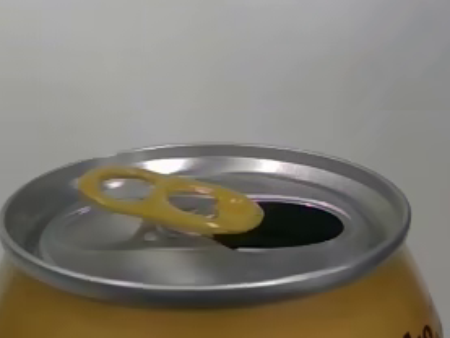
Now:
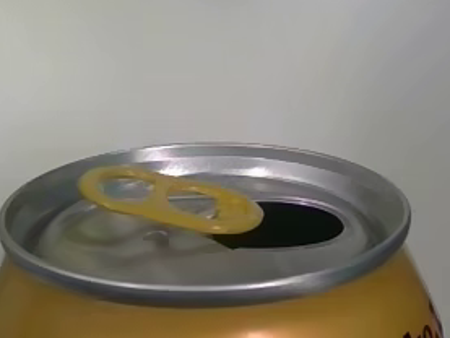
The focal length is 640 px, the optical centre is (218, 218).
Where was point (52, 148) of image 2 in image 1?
out of view
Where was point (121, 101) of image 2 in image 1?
out of view
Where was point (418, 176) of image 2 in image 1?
[365, 34]
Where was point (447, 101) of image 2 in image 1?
out of view
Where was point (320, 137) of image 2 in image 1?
[234, 4]
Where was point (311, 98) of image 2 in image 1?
out of view
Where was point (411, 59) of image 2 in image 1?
out of view
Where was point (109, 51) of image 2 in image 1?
out of view
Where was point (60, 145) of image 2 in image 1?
out of view
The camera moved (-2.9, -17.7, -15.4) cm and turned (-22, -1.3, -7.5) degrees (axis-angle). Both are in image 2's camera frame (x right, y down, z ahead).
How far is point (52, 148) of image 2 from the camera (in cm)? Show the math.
In image 1: out of view, so can't triangulate
Depth by eye ≈ 40.2 cm
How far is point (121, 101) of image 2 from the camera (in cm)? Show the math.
In image 1: out of view, so can't triangulate
Depth by eye ≈ 41.4 cm
